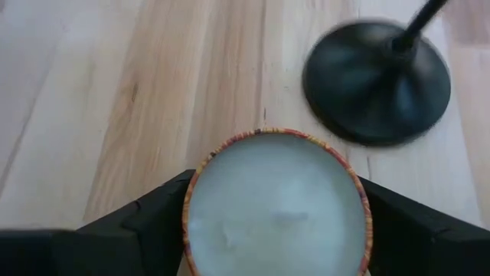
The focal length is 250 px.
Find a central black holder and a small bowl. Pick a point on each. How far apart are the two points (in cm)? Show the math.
Central black holder: pixel (377, 81), depth ≈ 10.9 cm
Small bowl: pixel (278, 221), depth ≈ 7.6 cm
Offset in the image plane ≈ 7.0 cm
Depth offset = 10.9 − 7.6 = 3.3 cm
Total distance = √(offset in the image plane² + depth offset²) = √(7.0² + 3.3²) = 7.7 cm
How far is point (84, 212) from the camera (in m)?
0.114
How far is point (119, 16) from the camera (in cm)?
15.1
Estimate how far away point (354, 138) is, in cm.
11.2
